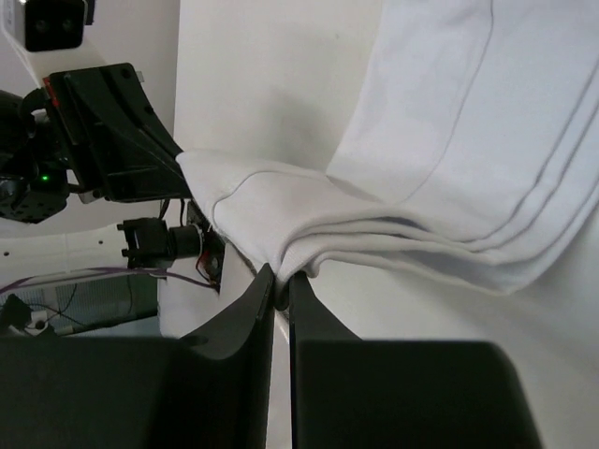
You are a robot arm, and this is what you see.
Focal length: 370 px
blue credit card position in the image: can't see any blue credit card
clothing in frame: yes
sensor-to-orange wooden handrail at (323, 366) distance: not in the image
